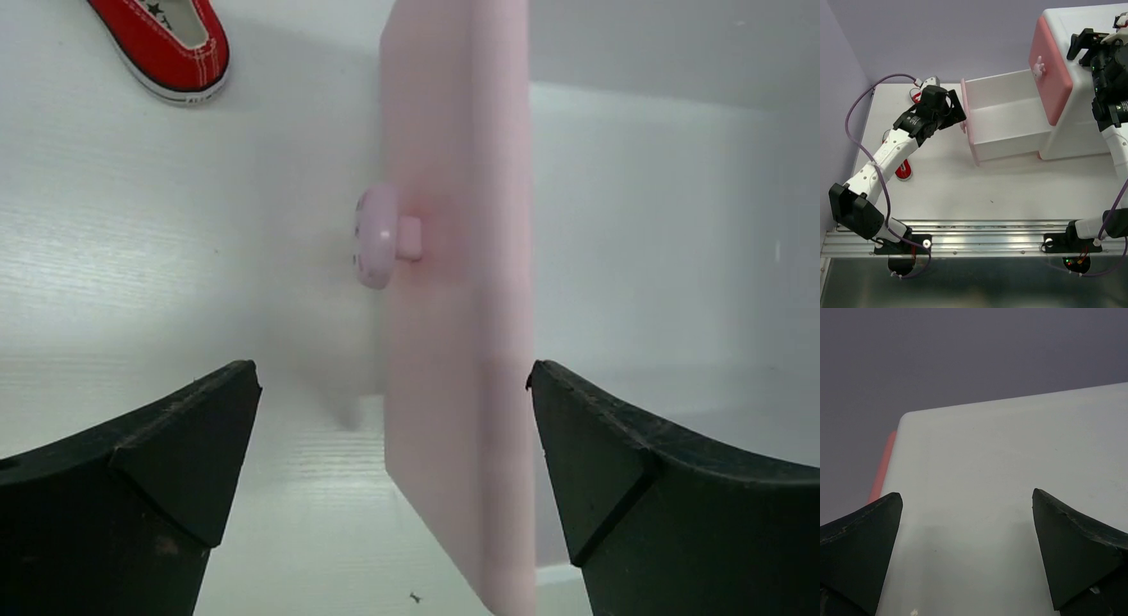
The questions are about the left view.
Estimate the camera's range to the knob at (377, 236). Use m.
0.235 m

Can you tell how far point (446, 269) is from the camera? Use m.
0.219 m

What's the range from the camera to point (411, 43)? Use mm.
262 mm

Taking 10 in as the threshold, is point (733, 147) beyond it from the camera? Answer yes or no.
yes

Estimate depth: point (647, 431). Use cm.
8.9 cm

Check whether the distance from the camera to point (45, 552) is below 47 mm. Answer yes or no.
no

